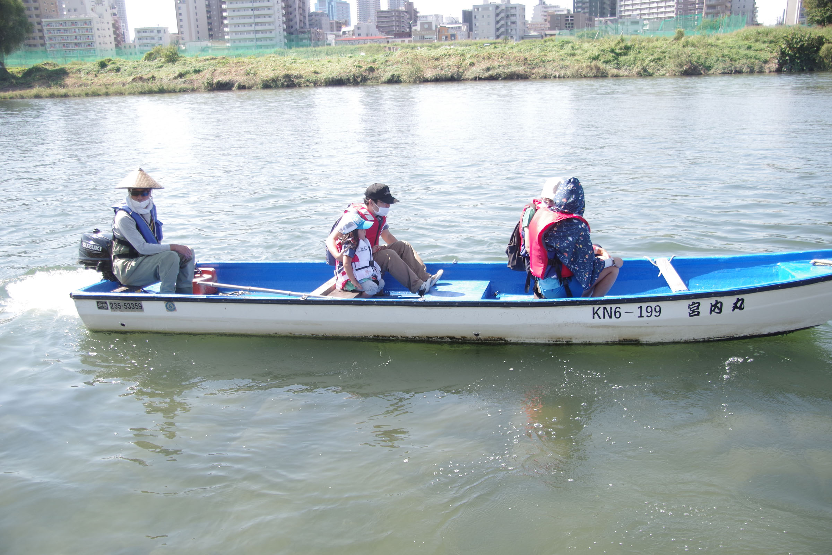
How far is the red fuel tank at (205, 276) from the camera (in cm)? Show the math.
Endpoints: (205, 267), (205, 294)
Real size ~ 34.2 cm
Size in the image = 294 - 267 = 27 px
Focal length ~ 660 px
Depth = focal length * real size / size in the image = 660 * 34.2 / 27 = 836.0 cm
